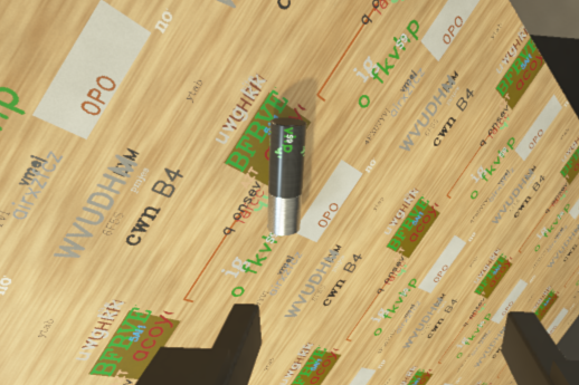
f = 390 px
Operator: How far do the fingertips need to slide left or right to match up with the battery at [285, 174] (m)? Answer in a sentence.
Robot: The left-right offset of the battery at [285, 174] with respect to the end effector is 0.051 m left.
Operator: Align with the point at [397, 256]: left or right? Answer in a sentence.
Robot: With respect to the fingers, the point at [397, 256] is located on the right.
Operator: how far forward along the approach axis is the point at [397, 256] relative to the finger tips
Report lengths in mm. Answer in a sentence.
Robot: Looking down the gripper's axis, the fingertips are behind the point at [397, 256] by 181 mm.
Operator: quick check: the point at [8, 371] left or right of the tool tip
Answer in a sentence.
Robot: Aligning the TCP with the point at [8, 371] requires a shift to the left.
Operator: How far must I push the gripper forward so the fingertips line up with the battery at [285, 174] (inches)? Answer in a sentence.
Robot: The battery at [285, 174] lies ahead of the gripper tips, along the gripper axis, by 3.8 in.
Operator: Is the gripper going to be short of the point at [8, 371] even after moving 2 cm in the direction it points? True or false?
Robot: true
